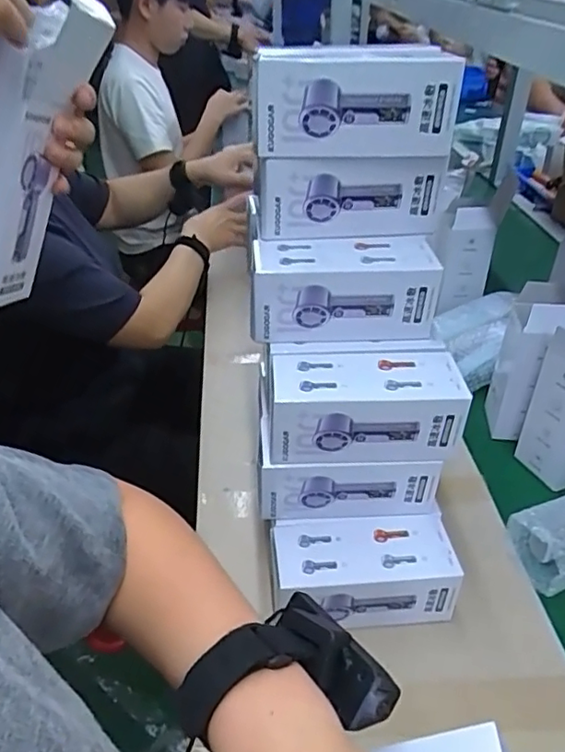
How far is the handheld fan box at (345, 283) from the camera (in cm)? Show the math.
Edges: (251, 290), (440, 285)
True size ~ 17.5 cm
Size in pixels = sqrt((440 - 251)**2 + (290 - 285)**2) = 189 px
Focal length ~ 590 px
Distance from the camera = focal length * true size / size in pixels = 590 * 17.5 / 189 = 54.6 cm
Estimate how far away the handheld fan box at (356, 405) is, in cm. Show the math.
Edges: (267, 402), (471, 402)
True size ~ 18.2 cm
Size in pixels = 471 - 267 = 204 px
Distance from the camera = focal length * true size / size in pixels = 590 * 18.2 / 204 = 52.6 cm
